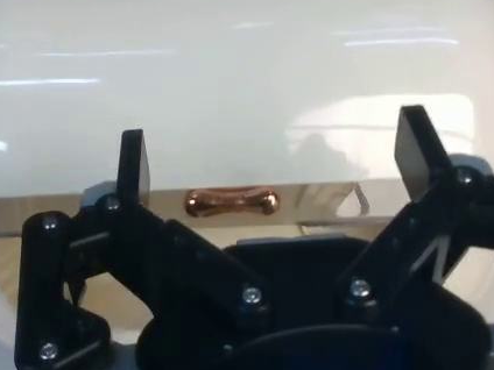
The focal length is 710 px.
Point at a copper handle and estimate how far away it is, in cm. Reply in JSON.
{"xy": [230, 201], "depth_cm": 31.8}
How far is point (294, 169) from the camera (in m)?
0.324
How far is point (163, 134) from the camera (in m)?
0.325
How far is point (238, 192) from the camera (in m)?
0.318
